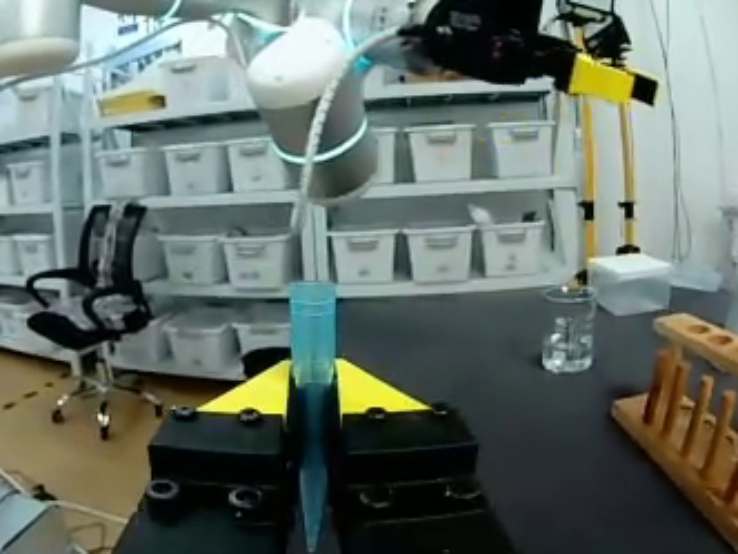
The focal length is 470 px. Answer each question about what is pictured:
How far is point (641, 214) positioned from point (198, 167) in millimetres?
2355

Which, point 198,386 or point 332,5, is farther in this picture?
point 198,386

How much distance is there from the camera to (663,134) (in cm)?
223.6

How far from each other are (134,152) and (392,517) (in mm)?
2233

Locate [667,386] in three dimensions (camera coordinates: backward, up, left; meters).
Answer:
(-0.308, -0.095, -0.235)

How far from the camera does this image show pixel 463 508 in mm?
80

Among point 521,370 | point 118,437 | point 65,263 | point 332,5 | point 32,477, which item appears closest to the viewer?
point 332,5

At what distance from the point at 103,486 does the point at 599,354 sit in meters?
1.56

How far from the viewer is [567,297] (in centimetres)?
48.8

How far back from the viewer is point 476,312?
28.86 inches

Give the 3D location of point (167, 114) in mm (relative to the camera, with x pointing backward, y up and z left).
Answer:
(-1942, 738, 934)

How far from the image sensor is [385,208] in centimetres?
233.2

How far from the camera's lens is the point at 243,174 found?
197.6cm

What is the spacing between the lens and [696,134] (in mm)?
2237

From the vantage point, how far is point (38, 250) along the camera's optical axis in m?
2.14

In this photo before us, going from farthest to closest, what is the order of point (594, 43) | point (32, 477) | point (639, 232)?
point (639, 232), point (594, 43), point (32, 477)

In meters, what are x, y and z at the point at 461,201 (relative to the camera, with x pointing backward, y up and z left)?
(-2.285, 0.365, -0.462)

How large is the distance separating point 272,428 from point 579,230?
6.878 ft

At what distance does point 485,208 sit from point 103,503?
208.3 centimetres

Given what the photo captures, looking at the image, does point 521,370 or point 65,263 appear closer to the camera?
point 521,370

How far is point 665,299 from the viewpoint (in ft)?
2.00

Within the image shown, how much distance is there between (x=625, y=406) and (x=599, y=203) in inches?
89.38

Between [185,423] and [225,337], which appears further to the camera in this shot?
[225,337]
